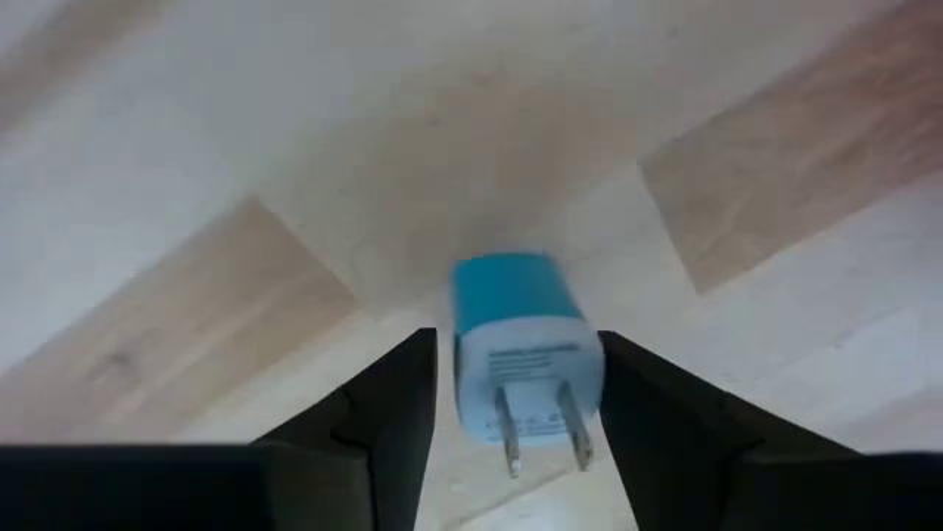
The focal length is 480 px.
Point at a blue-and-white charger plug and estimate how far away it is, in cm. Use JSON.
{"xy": [528, 347], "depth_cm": 8.7}
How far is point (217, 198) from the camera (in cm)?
10.2
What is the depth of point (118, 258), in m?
0.11
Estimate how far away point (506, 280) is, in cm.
10.0
